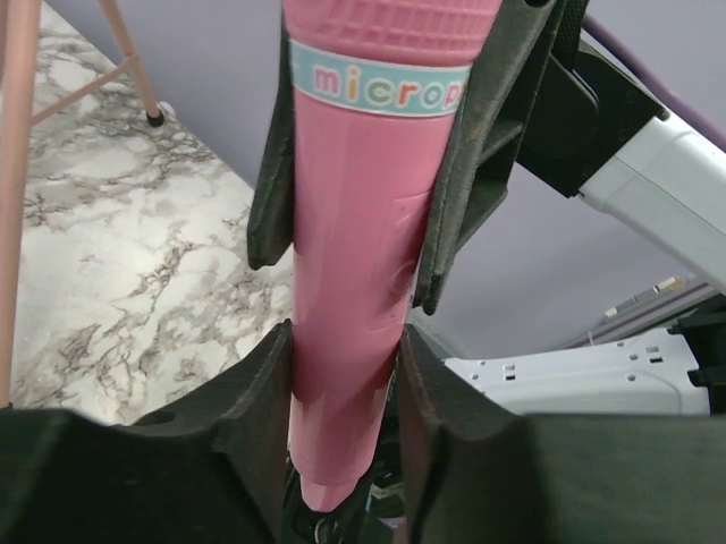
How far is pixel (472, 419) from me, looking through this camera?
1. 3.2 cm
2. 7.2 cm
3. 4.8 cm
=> 2
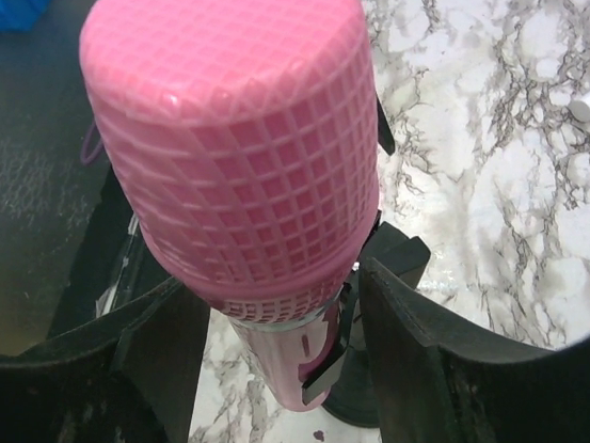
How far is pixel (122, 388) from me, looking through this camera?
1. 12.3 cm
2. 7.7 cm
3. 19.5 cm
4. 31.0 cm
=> 2
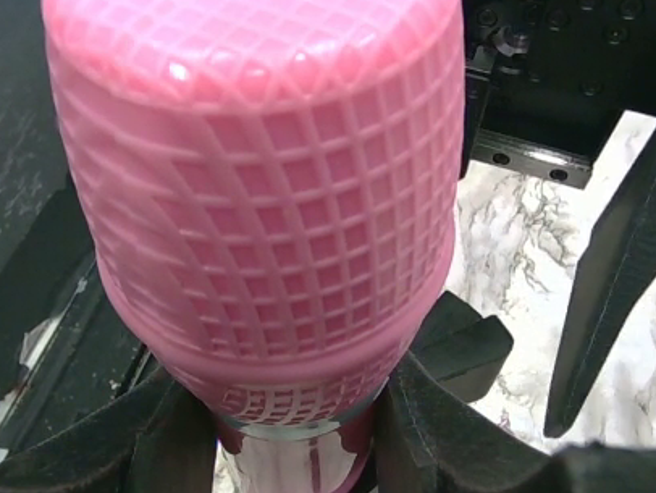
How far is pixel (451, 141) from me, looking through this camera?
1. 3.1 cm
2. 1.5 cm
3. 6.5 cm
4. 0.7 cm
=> 3
